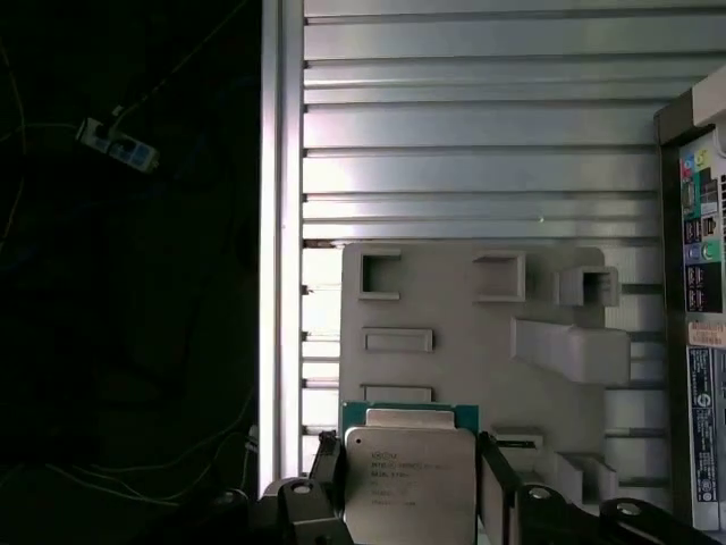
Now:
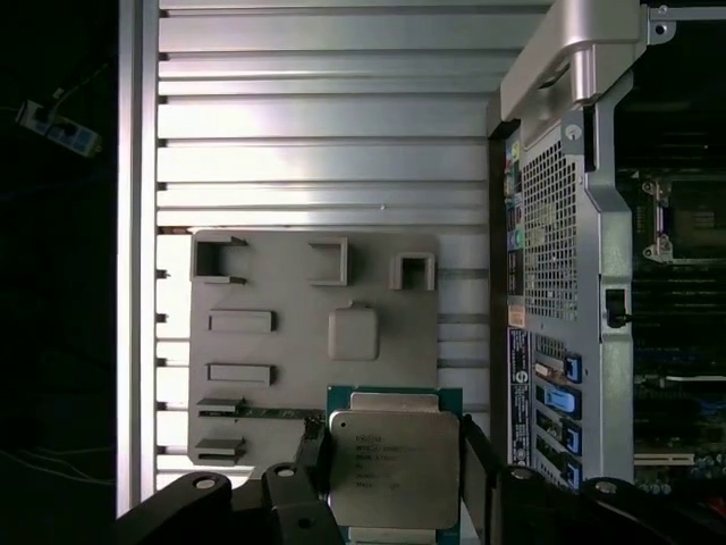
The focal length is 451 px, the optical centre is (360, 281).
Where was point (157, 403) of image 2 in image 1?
[301, 427]
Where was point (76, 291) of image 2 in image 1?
[132, 306]
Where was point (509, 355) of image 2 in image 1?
[690, 377]
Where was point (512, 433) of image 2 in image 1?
[695, 462]
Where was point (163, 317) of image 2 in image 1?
[306, 335]
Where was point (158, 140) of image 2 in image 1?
[302, 149]
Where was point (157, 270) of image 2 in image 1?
[301, 286]
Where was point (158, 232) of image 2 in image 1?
[303, 245]
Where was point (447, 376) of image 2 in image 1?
[616, 398]
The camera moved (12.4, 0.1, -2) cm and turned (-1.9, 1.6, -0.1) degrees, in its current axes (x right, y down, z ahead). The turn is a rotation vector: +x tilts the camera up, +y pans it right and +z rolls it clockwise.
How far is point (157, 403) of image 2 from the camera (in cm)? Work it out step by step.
In image 1: (301, 427)
Lens distortion: small
With the camera's turn undone = (301, 427) rotated by (1.9, -1.6, 0.1) degrees = (289, 411)
Shift in x = 289 - 157 = 132 px
Pixels from centre = 289 - 360 = -71 px
Depth = (focal length * move right - pixels from centre * move ahead) / shift = (451 * 12.4 - (-71) * (-2)) / 132 = (5592.4 - 142) / 132 = 5450.4 / 132 = 41.3 cm
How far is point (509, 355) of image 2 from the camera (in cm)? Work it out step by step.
In image 1: (690, 377)
Lens distortion: small
With the camera's turn undone = (690, 377) rotated by (1.9, -1.6, 0.1) degrees = (669, 360)
Shift in x = 669 - 509 = 160 px
Pixels from centre = 669 - 360 = 309 px
Depth = (focal length * move right - pixels from centre * move ahead) / shift = (451 * 12.4 - 309 * (-2)) / 160 = (5592.4 - (-618)) / 160 = 6210.4 / 160 = 38.8 cm
